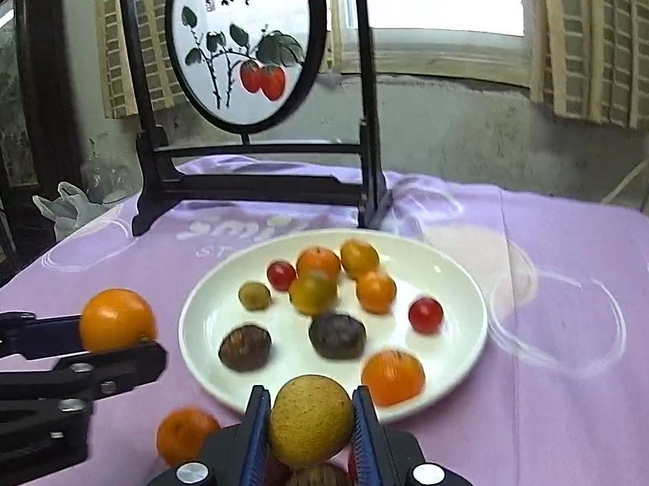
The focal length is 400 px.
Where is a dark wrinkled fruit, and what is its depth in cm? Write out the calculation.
Position in the image: (245, 348)
Opposite edges: (222, 341), (269, 354)
Apparent size = √((269 - 222)² + (354 - 341)²) = 49 px
Real size ≈ 3.9 cm
Distance from the camera = focal length × real size / apparent size = 400 × 3.9 / 49 = 31.8 cm
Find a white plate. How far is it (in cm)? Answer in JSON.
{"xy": [212, 309], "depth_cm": 36.6}
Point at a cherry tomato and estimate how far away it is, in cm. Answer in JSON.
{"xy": [282, 274], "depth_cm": 38.7}
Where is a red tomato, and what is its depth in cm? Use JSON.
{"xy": [426, 313], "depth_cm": 31.8}
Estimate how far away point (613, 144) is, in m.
0.774
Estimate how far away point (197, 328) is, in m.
0.334
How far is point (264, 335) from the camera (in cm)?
31.1
